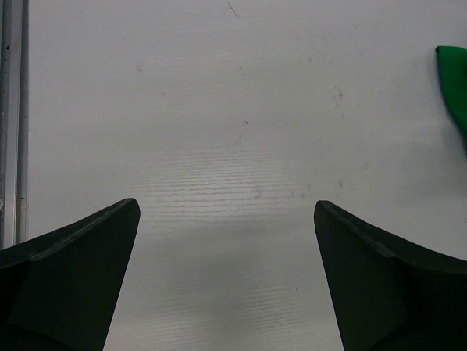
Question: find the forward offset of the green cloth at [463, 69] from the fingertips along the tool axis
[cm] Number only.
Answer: 19

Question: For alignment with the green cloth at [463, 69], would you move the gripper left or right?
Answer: right

